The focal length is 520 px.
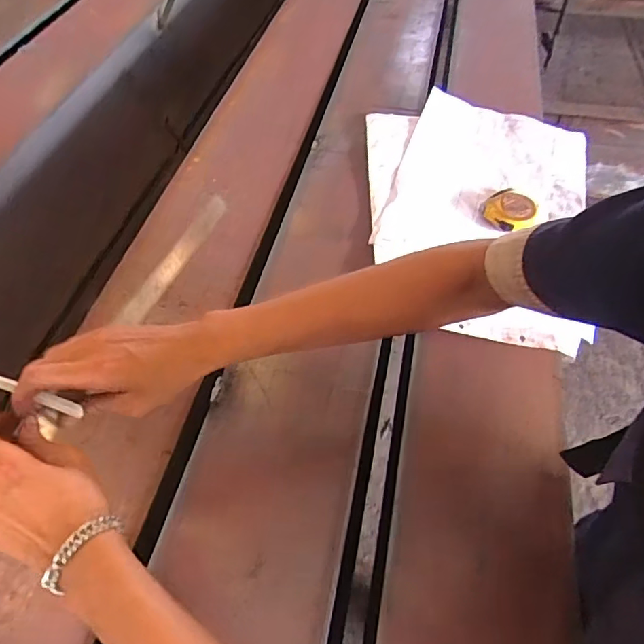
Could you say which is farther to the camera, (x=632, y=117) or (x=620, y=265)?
(x=632, y=117)

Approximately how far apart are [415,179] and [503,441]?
44.5cm

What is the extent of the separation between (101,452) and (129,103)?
4.430 feet

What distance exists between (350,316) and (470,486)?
0.252m

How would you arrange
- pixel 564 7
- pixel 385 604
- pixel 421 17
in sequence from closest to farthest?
pixel 385 604
pixel 421 17
pixel 564 7

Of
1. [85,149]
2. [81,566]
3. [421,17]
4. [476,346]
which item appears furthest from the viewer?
[85,149]

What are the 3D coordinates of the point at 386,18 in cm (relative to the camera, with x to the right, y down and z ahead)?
(15.5, -72.4, 123.6)

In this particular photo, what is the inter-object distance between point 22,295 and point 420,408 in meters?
1.277

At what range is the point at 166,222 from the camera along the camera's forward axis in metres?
0.814

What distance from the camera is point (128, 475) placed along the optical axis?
0.604 metres

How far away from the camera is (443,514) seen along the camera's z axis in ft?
1.796

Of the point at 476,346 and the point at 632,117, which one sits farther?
the point at 632,117

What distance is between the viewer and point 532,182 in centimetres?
83.3

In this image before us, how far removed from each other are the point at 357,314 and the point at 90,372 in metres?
0.219

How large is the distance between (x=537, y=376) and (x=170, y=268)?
444 mm

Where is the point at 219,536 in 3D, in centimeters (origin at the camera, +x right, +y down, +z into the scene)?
(-10.7, 22.4, 54.3)

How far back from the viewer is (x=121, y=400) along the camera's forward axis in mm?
429

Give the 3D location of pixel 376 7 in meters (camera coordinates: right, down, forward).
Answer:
(0.129, -0.749, 1.236)

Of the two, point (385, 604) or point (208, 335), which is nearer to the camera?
point (208, 335)

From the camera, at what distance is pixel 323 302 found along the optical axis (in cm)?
45.0

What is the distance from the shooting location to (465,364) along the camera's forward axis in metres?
0.630

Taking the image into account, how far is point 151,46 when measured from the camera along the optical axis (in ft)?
4.928

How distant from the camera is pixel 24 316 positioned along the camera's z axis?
1.463 metres
